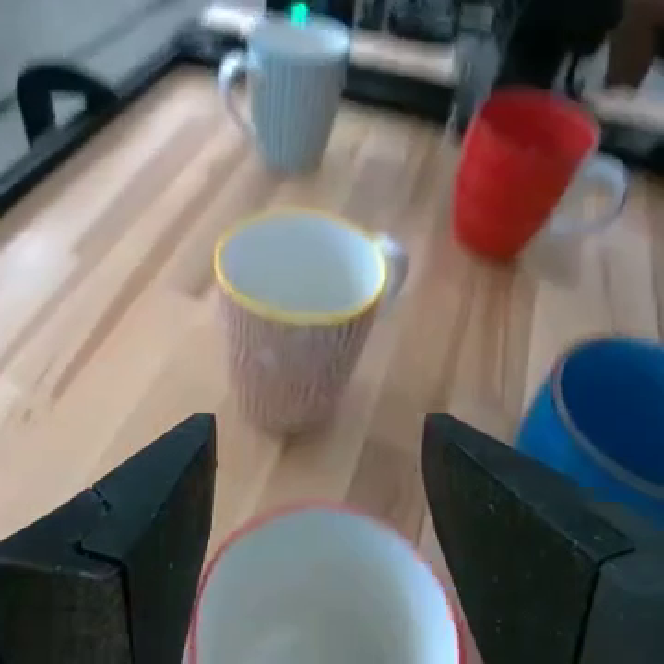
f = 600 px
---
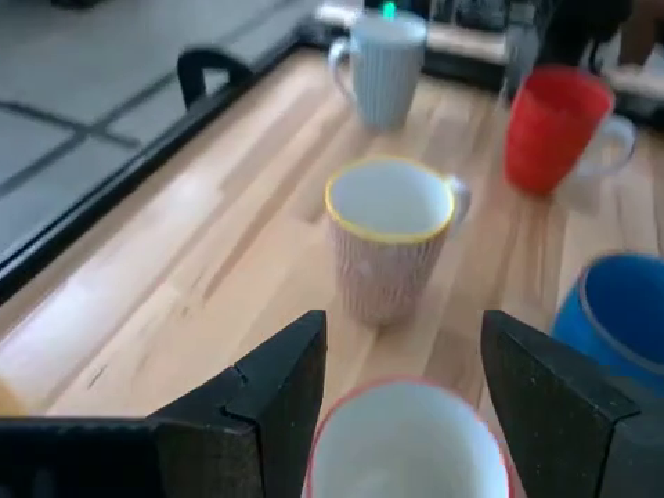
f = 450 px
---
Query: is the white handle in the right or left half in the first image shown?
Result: Right.
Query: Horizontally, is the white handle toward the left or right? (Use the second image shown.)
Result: Right.
